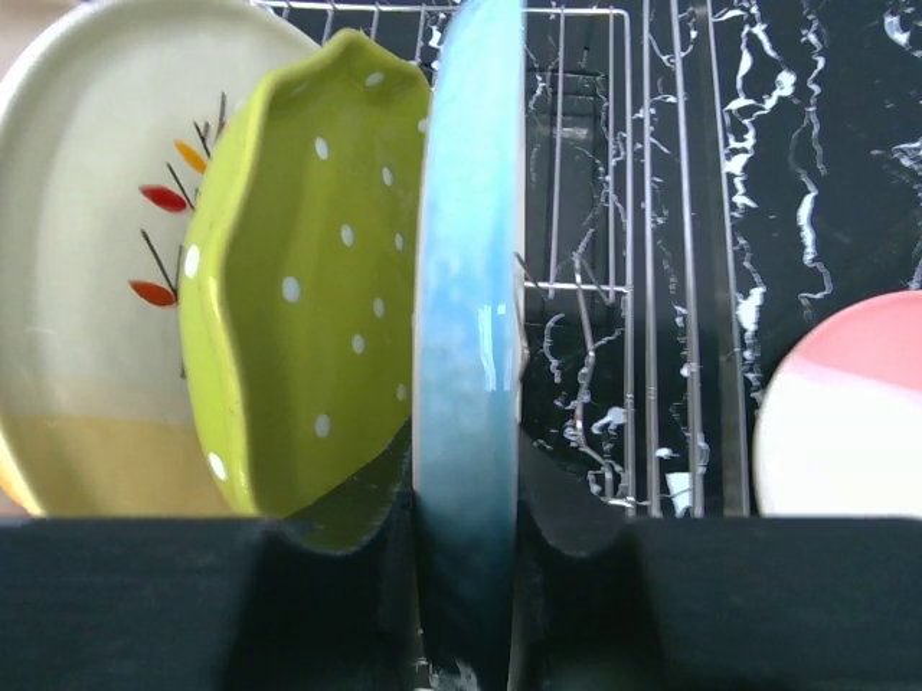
The pink plate at pixel (837, 452) is placed, relative to the light blue plate at pixel (466, 341), to the right in this shot.
To reach the light blue plate at pixel (466, 341), the dish rack at pixel (615, 209) would have to move horizontally in the image, toward the left.
In this shot, the vertical image direction of the dish rack at pixel (615, 209) with respect to the pink plate at pixel (837, 452) is up.
